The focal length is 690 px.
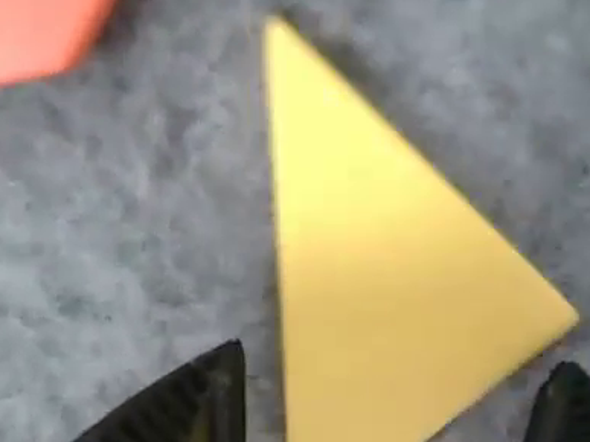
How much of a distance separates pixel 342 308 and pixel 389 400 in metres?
0.020

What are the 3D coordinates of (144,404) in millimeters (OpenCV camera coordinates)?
(-23, 28, 103)

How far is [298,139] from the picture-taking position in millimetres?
107

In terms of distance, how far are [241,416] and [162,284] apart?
0.088ft

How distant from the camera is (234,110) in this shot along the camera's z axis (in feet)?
0.361

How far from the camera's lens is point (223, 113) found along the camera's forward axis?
11.0cm

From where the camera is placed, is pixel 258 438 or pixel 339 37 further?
pixel 258 438

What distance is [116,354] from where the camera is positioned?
12.6cm

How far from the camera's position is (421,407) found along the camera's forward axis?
123 mm

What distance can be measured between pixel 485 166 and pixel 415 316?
0.089ft

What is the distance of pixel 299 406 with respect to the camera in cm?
12.3

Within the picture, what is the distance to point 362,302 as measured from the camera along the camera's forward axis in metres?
0.116

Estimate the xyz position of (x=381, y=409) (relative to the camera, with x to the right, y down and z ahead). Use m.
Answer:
(0.015, 0.034, 0.123)

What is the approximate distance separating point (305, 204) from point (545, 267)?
0.044m

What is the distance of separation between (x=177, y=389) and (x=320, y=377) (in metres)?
0.027

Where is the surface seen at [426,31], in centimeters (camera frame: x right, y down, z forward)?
(2.0, -2.9, 10.7)

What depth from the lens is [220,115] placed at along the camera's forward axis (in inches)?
4.34

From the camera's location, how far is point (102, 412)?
0.130 m

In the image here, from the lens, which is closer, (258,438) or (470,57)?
(470,57)

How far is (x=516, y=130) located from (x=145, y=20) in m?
0.060
